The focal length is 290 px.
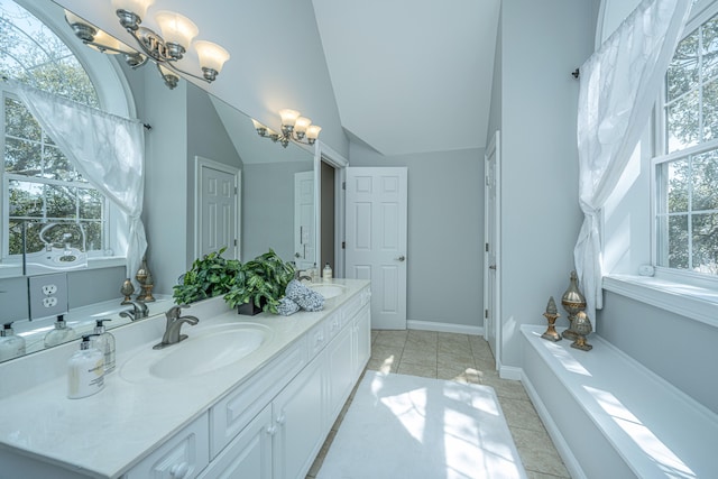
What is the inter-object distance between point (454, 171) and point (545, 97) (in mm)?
1288

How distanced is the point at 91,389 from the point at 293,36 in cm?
262

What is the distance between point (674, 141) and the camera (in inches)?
67.7

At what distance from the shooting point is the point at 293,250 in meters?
2.33

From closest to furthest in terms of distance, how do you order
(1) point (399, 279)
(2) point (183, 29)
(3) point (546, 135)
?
(2) point (183, 29)
(3) point (546, 135)
(1) point (399, 279)

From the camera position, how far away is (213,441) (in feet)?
2.61

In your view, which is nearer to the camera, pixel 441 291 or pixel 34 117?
pixel 34 117

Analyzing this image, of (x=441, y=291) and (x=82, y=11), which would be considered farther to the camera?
(x=441, y=291)

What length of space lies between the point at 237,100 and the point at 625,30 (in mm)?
2306

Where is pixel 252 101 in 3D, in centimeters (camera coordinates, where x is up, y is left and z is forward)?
(90, 70, 193)

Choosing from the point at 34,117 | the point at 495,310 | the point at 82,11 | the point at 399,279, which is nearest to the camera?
the point at 34,117

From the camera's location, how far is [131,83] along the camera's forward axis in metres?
1.13

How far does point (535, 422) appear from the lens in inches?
73.9

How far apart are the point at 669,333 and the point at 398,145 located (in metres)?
2.87

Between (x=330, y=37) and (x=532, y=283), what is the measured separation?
287 cm

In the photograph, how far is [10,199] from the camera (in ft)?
2.60

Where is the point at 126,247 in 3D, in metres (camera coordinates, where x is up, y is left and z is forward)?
(-0.03, 0.88, 1.12)

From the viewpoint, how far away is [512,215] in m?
2.37

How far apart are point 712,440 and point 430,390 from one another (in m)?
1.42

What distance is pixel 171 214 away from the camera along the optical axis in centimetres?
127

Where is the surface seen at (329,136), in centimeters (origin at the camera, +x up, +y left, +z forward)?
(109, 32, 313)

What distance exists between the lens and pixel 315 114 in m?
2.82

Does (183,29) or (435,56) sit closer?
(183,29)
